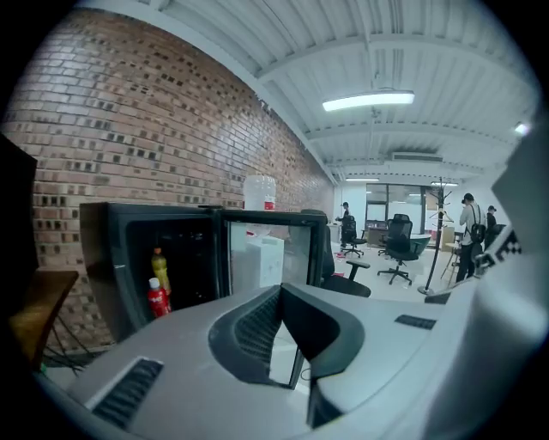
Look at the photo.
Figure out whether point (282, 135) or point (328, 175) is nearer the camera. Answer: point (282, 135)
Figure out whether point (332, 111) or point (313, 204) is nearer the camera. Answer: point (332, 111)
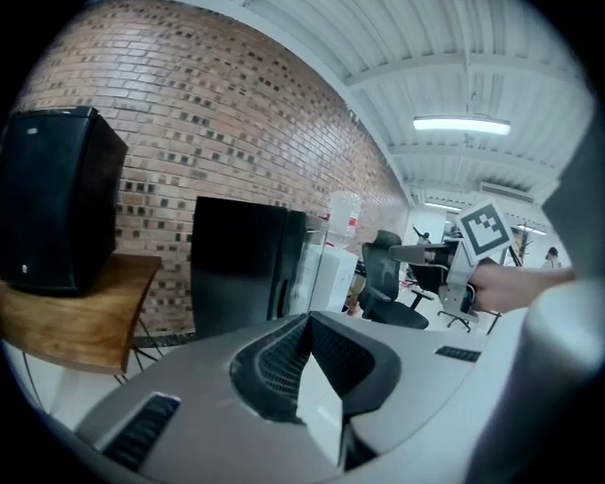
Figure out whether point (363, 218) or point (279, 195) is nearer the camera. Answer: point (279, 195)
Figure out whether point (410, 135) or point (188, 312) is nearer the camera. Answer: point (188, 312)
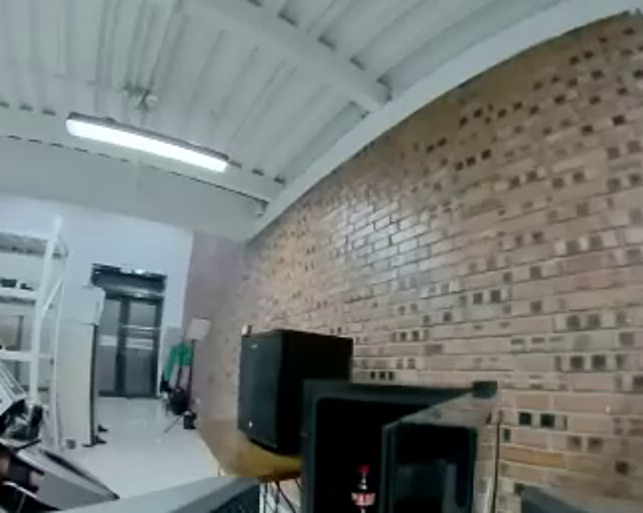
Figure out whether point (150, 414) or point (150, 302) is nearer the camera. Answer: point (150, 414)
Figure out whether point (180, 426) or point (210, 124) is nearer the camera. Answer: point (210, 124)
